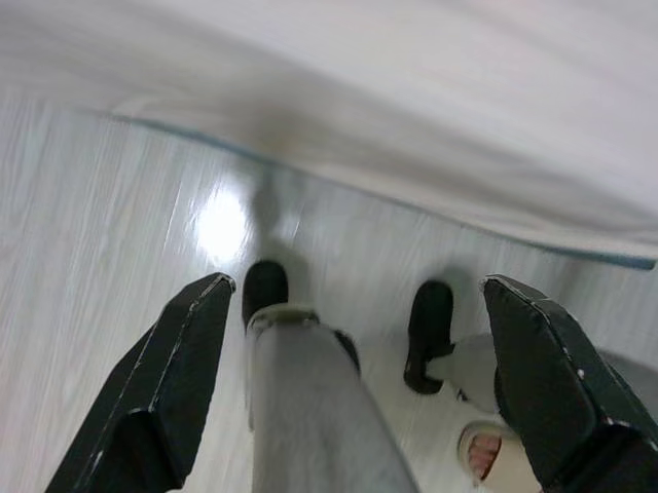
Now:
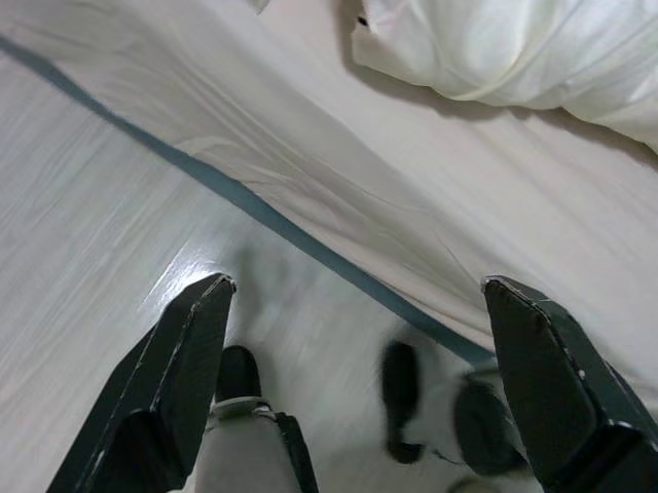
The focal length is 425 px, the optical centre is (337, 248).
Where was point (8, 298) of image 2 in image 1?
[32, 304]
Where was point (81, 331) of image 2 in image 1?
[111, 314]
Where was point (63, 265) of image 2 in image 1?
[67, 260]
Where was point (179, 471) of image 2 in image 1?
on the gripper
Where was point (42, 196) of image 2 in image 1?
[15, 199]
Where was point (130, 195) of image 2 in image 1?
[100, 170]
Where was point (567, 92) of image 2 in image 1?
out of view
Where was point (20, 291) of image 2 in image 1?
[39, 295]
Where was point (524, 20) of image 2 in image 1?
out of view
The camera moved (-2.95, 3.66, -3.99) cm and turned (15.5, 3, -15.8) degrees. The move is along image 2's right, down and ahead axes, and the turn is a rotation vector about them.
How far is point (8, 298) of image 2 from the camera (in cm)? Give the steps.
Same point in image 1: (32, 304)
Lens distortion: small
Corrected for the turn = (32, 304) rotated by (-15.5, -3, 15.8) degrees = (-40, 332)
Shift in x = -40 - 8 = -48 px
Pixels from centre = -40 - 337 = -377 px
Depth = (focal length * move right - pixels from centre * move ahead) / shift = (425 * (-2.95) - (-377) * (-3.99)) / (-48) = (-1253.75 - 1504.23) / (-48) = -2757.98 / (-48) = 57.5 cm
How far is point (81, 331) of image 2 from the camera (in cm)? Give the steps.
Same point in image 1: (111, 314)
Lens distortion: small
Corrected for the turn = (111, 314) rotated by (-15.5, -3, 15.8) degrees = (39, 366)
Shift in x = 39 - 81 = -42 px
Pixels from centre = 39 - 337 = -298 px
Depth = (focal length * move right - pixels from centre * move ahead) / shift = (425 * (-2.95) - (-298) * (-3.99)) / (-42) = (-1253.75 - 1189.02) / (-42) = -2442.77 / (-42) = 58.2 cm
